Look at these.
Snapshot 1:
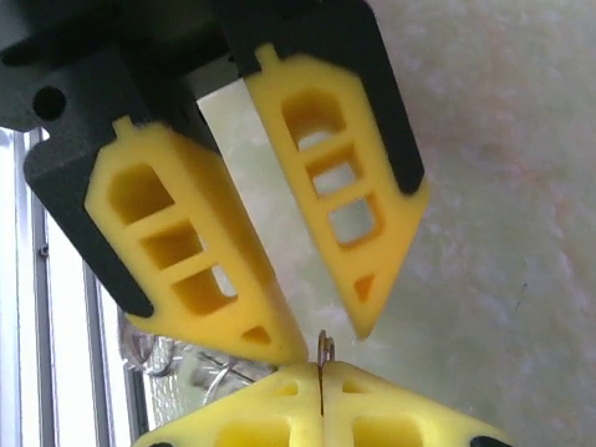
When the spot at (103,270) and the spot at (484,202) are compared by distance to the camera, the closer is the spot at (103,270).
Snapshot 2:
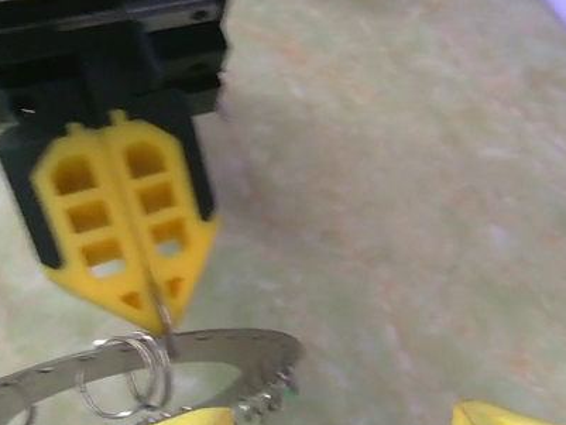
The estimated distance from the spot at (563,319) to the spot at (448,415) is 14.6 cm.
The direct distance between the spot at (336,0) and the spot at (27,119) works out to 49.5 cm.
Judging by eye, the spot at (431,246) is 43.1 cm from the camera.
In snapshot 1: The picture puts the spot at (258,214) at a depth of 30.8 cm.
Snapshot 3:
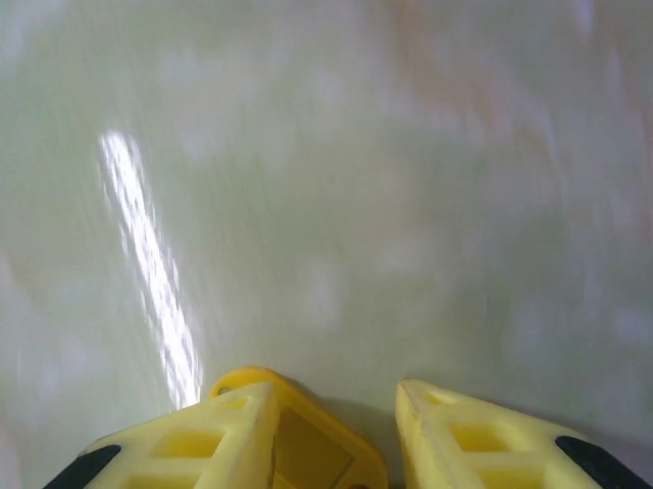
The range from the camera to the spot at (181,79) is 9.5 cm.
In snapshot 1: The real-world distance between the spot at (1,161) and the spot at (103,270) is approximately 28.4 cm.
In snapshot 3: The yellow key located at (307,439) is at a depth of 9.3 cm.
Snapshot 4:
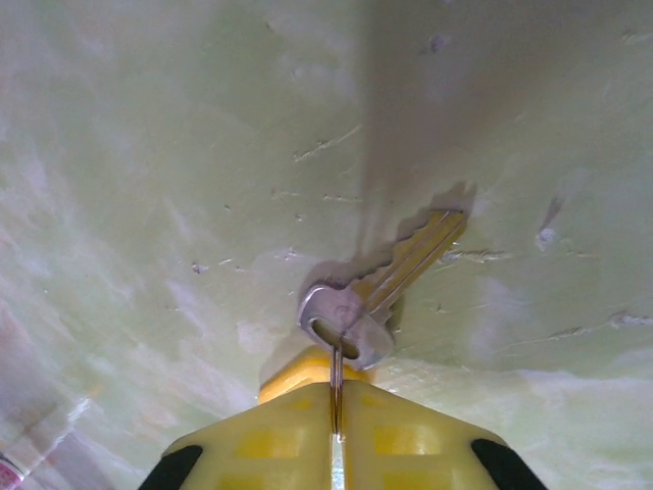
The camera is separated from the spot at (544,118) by 6.1 cm.
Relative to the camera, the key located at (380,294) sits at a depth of 9.0 cm.
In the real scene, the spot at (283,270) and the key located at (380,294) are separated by 2.5 cm, point to point.
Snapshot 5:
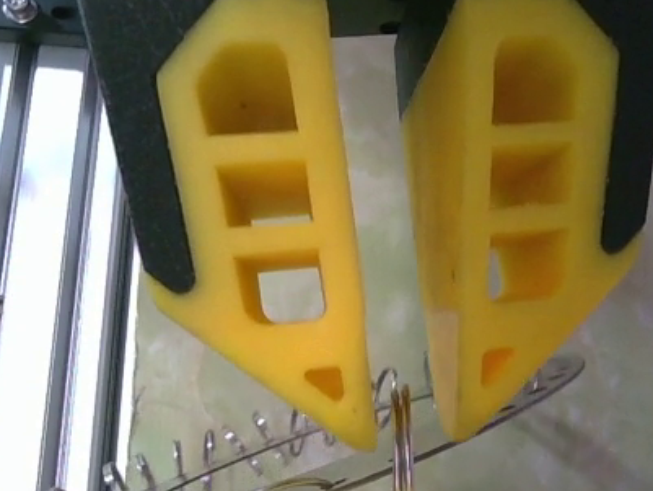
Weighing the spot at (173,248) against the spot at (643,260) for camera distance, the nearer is the spot at (173,248).
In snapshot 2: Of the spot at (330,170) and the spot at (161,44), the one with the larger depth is the spot at (330,170).
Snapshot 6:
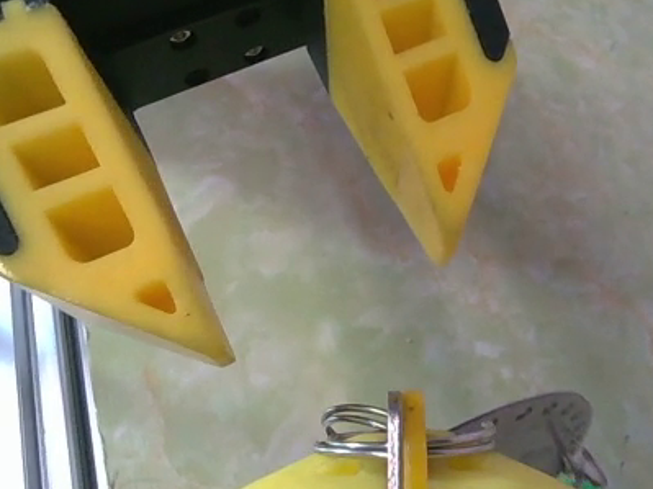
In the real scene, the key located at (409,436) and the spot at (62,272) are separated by 6.0 cm, point to point.
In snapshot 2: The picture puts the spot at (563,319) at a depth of 42.4 cm.
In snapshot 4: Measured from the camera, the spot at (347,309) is 9.4 cm away.
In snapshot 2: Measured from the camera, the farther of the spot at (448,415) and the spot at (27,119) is the spot at (448,415).
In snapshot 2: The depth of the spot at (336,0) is 58.8 cm.
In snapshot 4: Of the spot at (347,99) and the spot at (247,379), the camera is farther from the spot at (247,379).
